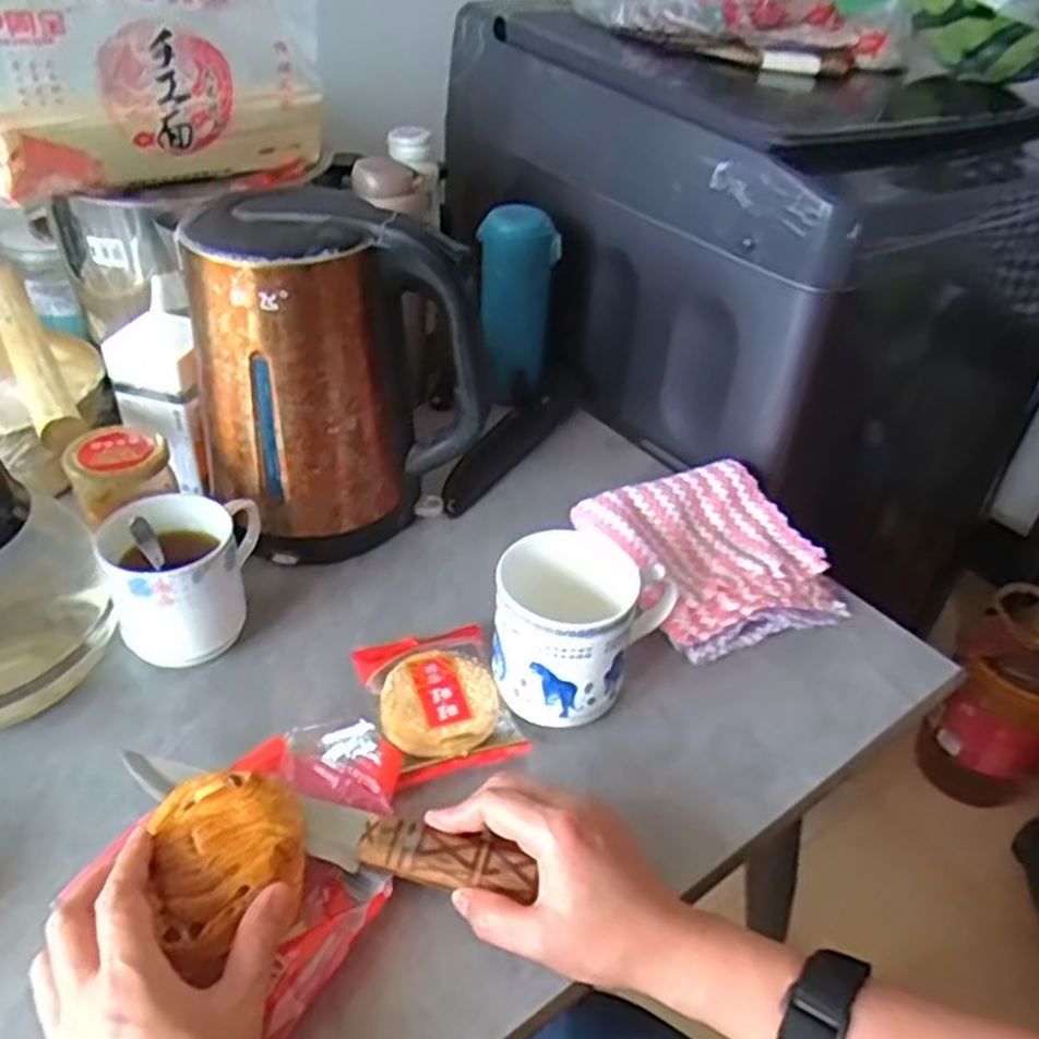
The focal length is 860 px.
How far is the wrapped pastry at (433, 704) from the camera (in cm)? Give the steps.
Opposite edges: (415, 637), (465, 769)
Real size ≈ 9.0 cm
Apparent size = √((465 − 415)² + (769 − 637)²) = 141 px
Depth = focal length × real size / apparent size = 860 × 9.0 / 141 = 54.9 cm
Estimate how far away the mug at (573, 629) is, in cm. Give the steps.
Opposite edges: (579, 529), (579, 727)
Real size ≈ 12.5 cm
Apparent size = 727 − 529 = 198 px
Depth = focal length × real size / apparent size = 860 × 12.5 / 198 = 54.3 cm
